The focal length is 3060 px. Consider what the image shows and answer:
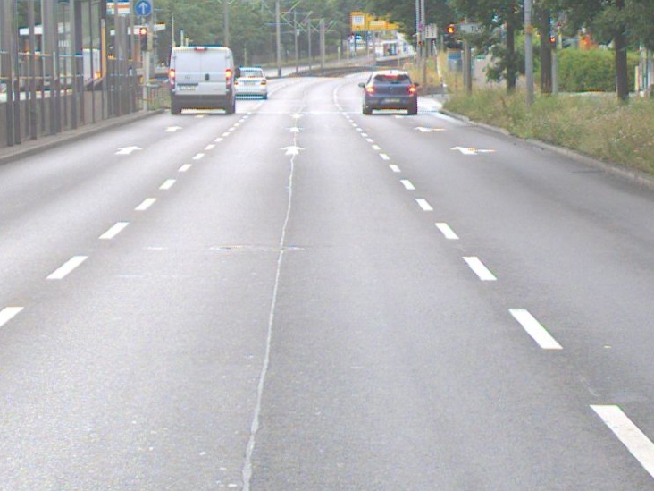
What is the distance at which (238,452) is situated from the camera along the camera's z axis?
12.8 meters

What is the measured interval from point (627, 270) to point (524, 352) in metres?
7.64

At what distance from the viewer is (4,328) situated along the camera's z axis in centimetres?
1858

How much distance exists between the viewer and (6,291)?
862 inches

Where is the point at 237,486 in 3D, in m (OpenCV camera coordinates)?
(-0.34, 0.92, 11.84)

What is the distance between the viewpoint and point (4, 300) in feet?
68.8

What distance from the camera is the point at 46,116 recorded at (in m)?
58.3

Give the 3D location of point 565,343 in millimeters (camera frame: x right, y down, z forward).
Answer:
(1399, 572, 17936)

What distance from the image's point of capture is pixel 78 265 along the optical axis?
25.1 metres

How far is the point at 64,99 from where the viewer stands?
210 ft

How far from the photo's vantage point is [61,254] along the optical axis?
86.3ft

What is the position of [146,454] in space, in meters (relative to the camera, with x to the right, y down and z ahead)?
(-0.74, 0.86, 12.68)

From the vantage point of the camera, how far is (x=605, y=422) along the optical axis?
1386 centimetres
